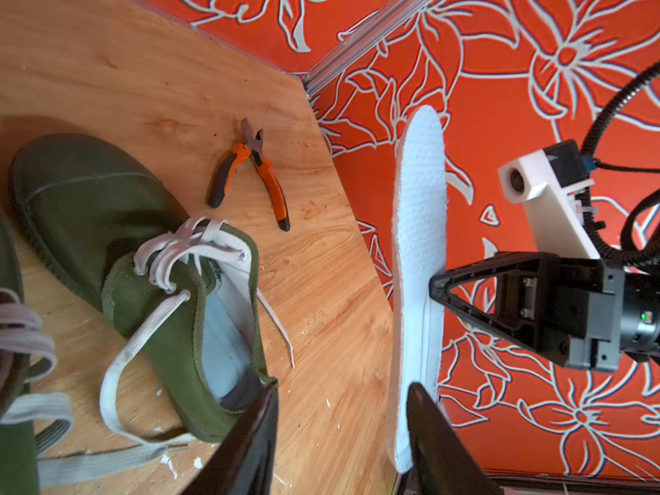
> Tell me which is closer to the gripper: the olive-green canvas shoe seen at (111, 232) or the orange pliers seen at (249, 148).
The olive-green canvas shoe.
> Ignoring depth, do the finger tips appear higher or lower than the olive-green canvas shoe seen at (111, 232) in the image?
Lower.
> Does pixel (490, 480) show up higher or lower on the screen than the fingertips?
Lower.
